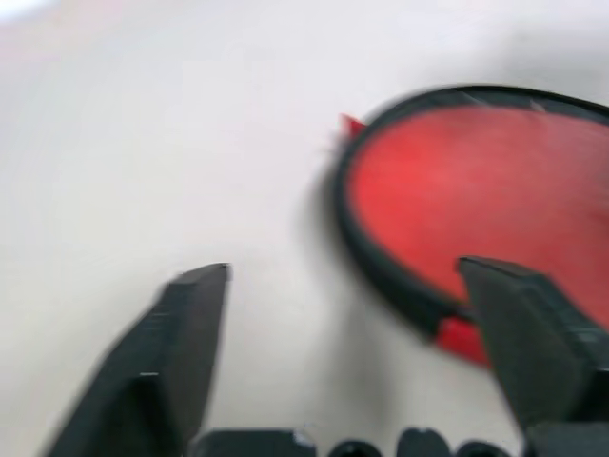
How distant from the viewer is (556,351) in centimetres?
6.5

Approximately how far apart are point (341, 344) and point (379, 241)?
0.141 ft

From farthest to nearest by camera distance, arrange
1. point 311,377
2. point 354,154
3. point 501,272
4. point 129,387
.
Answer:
point 354,154 → point 311,377 → point 501,272 → point 129,387

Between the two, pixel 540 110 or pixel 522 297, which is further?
pixel 540 110

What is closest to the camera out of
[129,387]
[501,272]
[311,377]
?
[129,387]

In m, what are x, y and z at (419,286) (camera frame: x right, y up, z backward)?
(0.040, -0.020, -0.131)

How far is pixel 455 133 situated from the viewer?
0.200 metres

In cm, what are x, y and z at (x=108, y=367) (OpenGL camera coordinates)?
(-3.3, -2.3, -6.2)

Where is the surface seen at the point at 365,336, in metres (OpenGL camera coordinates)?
(0.023, -0.040, -0.140)

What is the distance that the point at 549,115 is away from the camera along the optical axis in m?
0.206

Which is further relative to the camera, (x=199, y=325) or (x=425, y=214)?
(x=425, y=214)

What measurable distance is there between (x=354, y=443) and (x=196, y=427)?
0.101 feet

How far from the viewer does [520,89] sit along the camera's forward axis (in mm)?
219

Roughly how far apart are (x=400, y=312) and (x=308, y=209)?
7.2cm

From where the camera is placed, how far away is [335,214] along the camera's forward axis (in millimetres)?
167

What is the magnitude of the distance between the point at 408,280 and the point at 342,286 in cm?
3.1

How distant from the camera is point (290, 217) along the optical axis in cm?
18.5

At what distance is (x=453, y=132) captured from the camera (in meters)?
0.201

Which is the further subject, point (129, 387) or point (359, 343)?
point (359, 343)

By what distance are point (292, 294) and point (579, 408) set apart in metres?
0.105

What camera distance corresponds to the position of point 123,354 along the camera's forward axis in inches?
2.51

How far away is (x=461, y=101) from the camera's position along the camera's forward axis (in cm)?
21.6

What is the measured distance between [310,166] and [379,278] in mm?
89
